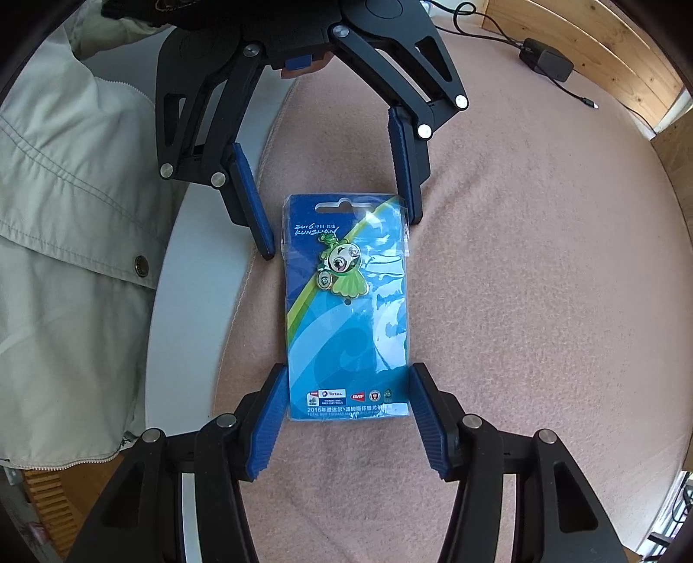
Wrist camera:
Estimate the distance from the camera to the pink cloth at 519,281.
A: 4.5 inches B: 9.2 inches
A
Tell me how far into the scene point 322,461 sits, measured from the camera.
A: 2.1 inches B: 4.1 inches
B
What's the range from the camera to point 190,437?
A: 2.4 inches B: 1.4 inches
A
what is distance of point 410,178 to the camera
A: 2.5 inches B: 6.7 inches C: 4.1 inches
C
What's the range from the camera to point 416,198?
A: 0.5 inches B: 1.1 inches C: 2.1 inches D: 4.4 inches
D
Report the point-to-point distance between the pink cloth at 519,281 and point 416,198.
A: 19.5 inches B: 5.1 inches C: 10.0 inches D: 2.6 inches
D
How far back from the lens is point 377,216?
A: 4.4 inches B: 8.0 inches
A
